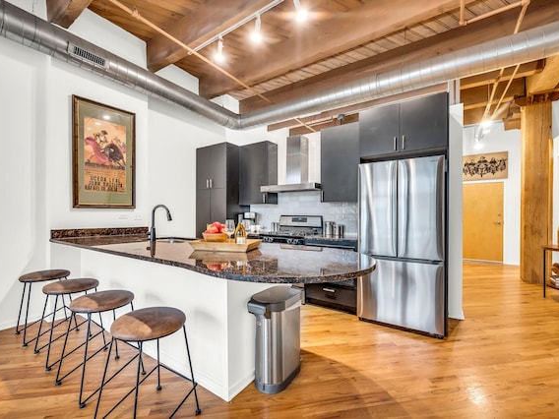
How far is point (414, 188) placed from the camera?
291 centimetres

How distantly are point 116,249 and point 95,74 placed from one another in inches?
90.3

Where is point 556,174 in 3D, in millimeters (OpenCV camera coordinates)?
(4722, -596, 4785)

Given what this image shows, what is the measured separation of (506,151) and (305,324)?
21.6ft

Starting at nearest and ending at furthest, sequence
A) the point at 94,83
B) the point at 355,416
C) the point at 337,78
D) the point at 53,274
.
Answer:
the point at 355,416
the point at 53,274
the point at 94,83
the point at 337,78

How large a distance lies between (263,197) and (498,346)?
352 cm

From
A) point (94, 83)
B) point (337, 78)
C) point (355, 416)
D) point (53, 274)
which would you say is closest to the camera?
point (355, 416)

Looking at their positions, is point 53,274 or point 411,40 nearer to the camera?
point 53,274

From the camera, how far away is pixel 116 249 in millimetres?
2068

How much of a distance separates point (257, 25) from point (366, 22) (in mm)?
1239

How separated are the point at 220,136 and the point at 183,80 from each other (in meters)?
1.25

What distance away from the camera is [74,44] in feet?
8.87

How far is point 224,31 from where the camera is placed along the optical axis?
2826 millimetres

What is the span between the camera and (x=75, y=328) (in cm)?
281

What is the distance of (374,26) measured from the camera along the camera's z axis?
2.81m

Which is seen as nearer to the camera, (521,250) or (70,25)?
(70,25)

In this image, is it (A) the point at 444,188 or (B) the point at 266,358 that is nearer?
(B) the point at 266,358

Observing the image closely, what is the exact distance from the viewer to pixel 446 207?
2.79m

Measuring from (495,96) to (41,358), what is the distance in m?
7.74

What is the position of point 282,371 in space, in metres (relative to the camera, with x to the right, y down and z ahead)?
(0.02, 1.14, 1.89)

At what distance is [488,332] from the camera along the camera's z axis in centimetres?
292

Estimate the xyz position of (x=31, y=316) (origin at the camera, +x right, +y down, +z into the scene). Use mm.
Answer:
(-2724, 1170, 2849)

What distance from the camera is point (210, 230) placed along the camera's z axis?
218 cm
